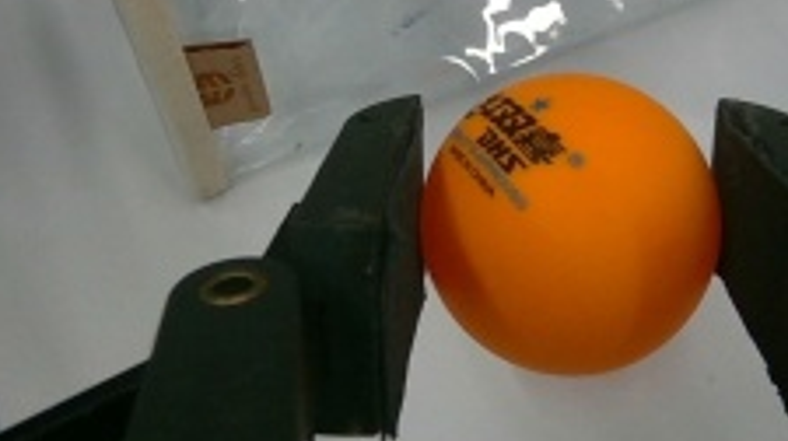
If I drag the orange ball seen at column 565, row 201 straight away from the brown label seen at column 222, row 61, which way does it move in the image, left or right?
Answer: right
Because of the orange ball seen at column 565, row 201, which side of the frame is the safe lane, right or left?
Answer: left
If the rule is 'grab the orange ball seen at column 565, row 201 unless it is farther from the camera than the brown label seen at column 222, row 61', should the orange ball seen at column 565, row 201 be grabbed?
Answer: yes
